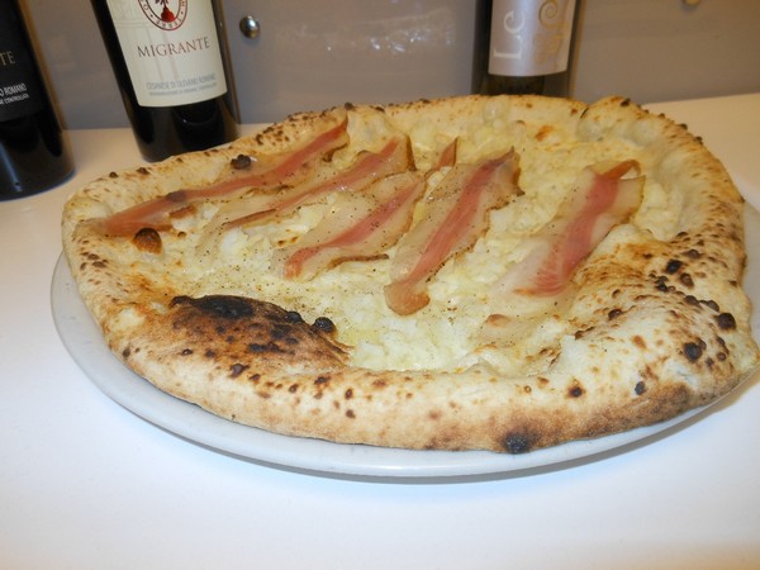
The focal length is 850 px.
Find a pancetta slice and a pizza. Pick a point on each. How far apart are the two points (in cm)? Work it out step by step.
Pancetta slice: pixel (233, 183), depth: about 43.7 cm
Pizza: pixel (427, 272), depth: about 36.6 cm
Offset across the image: about 10.7 cm
Depth offset = 43.7 - 36.6 = 7.1 cm
Straight-line distance = sqrt(offset across the image^2 + depth offset^2) = sqrt(10.7^2 + 7.1^2) = 12.8 cm
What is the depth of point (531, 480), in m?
0.299
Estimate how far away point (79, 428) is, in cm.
33.1
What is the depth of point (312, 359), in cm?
31.8
